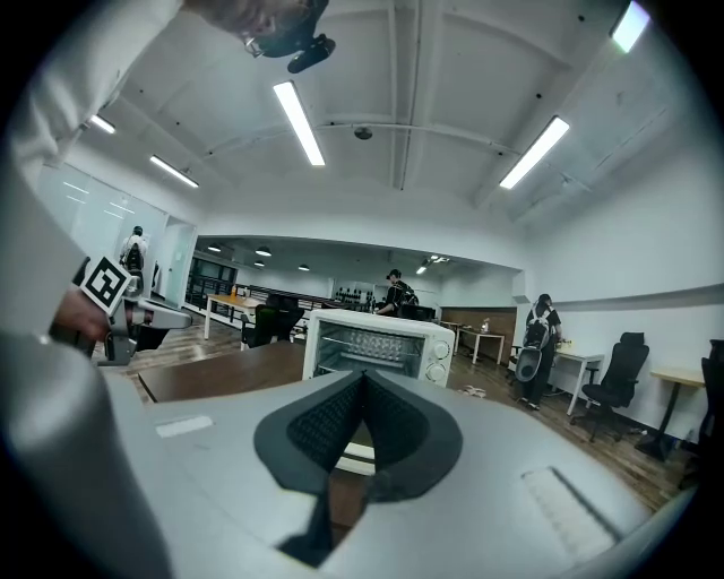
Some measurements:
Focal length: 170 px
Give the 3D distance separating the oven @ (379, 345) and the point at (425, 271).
about 4.55 m
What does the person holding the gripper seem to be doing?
They seem to be using the gripper to work with a toaster oven on a table.
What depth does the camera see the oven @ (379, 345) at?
about 0.70 m
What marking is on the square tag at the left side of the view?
A black and white blocky code pattern
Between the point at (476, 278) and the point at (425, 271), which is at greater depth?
the point at (425, 271)
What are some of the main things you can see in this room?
Toaster oven, tables, office chairs, people, ceiling lights
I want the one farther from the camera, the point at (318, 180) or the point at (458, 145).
the point at (318, 180)
